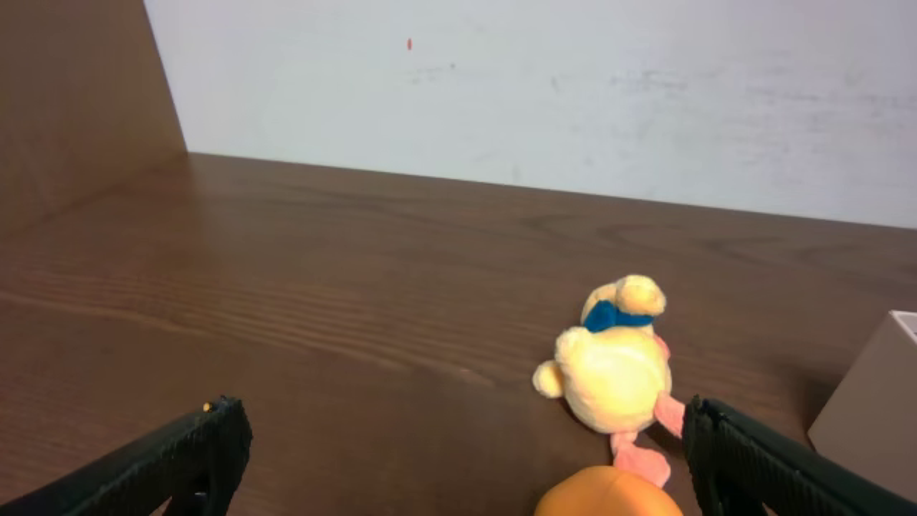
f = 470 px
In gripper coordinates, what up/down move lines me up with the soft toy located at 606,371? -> 102 millimetres down
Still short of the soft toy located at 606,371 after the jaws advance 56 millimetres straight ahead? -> Yes
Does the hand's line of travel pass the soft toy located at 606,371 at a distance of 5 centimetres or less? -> No
